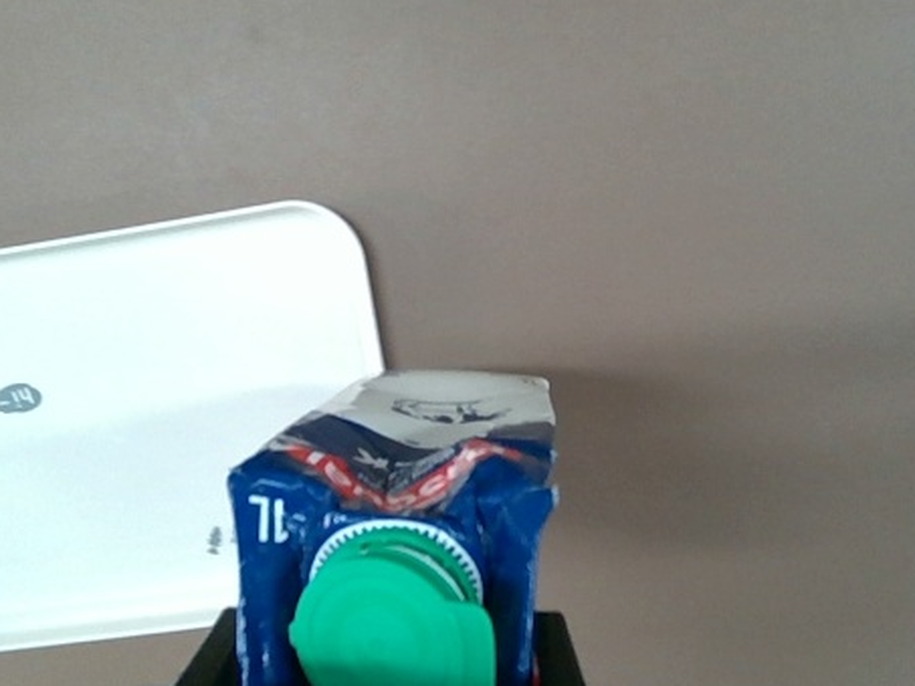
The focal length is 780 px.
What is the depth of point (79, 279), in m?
0.407
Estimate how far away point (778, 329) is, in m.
0.400
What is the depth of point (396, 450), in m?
0.147
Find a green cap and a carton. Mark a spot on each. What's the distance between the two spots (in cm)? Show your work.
Green cap: at (394, 646), depth ≈ 12.1 cm
Carton: at (398, 590), depth ≈ 12.0 cm
Gap across the image ≈ 0.9 cm
Depth gap = 12.1 - 12.0 = 0.1 cm
Distance = sqrt(gap across the image^2 + depth gap^2) = sqrt(0.9^2 + 0.1^2) = 0.9 cm
